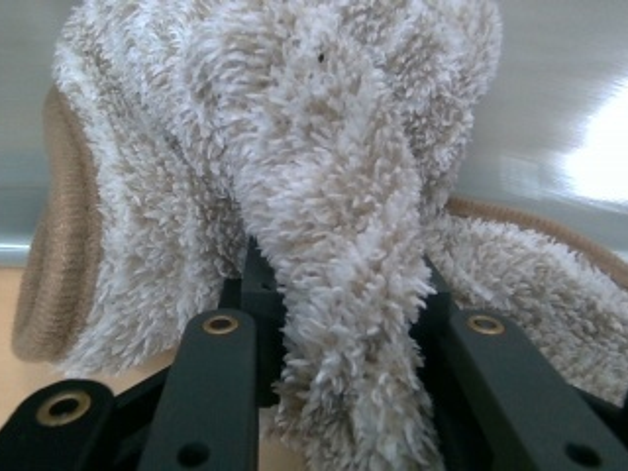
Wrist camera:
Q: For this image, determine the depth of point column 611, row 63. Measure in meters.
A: Point column 611, row 63 sits about 0.175 meters away.
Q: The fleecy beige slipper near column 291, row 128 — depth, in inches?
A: Roughly 3.2 inches from the viewpoint.
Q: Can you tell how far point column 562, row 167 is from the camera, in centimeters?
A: 14.6 centimeters from the camera.
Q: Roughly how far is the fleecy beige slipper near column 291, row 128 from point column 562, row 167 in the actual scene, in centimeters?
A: Looks like 10.9 centimeters.
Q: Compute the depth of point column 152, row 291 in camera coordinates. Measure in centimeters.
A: 9.1 centimeters.
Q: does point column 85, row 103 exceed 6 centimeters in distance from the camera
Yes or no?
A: Yes
